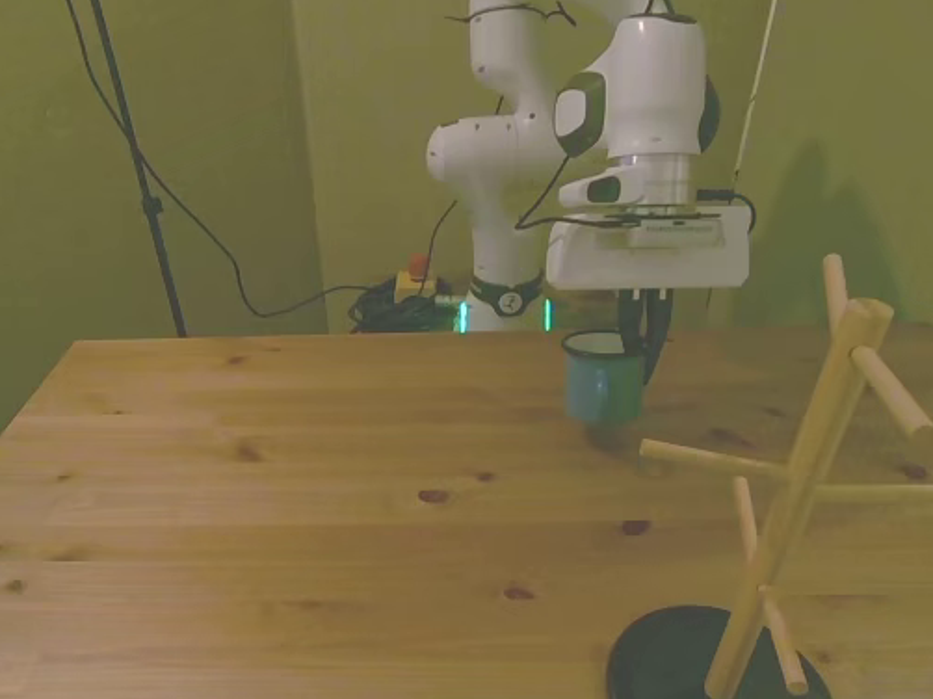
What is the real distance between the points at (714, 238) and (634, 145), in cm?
12.5
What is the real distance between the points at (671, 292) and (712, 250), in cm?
5.5
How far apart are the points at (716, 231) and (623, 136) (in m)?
0.132
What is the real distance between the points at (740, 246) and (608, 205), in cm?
14.5
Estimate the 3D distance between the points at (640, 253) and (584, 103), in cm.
15.9
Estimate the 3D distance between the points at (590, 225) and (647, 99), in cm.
12.1
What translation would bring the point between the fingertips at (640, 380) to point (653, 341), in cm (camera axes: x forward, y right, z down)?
-1.9, 0.7, -3.9
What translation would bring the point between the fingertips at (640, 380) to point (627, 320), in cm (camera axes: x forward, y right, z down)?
-2.1, -2.0, -6.0
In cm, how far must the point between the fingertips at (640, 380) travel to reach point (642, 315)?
7.0
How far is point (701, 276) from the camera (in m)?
0.719
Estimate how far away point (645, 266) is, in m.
0.714
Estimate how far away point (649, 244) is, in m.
0.713
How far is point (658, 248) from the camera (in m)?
0.712
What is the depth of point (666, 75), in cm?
65.4
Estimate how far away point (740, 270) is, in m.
0.720
